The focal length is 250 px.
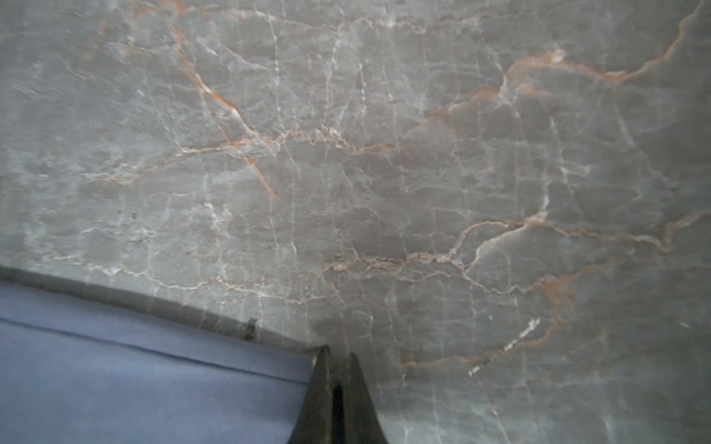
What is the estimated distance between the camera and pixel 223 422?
97mm

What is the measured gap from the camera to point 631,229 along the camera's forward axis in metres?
0.097

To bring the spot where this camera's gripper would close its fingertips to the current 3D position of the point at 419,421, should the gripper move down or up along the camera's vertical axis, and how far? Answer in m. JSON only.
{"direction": "down", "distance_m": 0.021}

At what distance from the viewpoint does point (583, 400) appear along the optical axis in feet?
0.307

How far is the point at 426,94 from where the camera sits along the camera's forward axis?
0.345ft

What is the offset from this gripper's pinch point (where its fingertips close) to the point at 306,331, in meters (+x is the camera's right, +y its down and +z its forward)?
(-0.013, -0.009, 0.005)

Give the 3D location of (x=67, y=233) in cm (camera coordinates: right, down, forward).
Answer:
(-11.8, 0.5, 10.7)

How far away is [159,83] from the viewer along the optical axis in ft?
0.364

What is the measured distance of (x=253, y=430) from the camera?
0.096 m

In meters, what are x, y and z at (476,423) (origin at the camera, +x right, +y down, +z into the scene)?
(0.051, 0.072, 0.094)

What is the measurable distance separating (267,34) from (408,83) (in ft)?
0.215

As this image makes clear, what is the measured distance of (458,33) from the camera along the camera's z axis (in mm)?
106

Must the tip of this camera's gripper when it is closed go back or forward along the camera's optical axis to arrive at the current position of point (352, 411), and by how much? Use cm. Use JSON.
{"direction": "back", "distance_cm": 2.6}

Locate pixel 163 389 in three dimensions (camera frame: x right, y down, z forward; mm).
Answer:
(-70, 62, 99)

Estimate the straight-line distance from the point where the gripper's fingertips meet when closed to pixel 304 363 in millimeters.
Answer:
14

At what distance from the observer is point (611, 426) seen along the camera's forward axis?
9.2 cm

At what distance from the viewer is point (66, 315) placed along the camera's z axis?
0.333 ft

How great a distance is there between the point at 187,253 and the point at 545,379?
0.149 metres

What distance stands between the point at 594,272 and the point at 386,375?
89 millimetres

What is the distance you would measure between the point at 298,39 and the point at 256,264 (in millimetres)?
93

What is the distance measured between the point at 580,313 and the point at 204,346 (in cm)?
14.7

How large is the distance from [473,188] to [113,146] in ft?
0.509
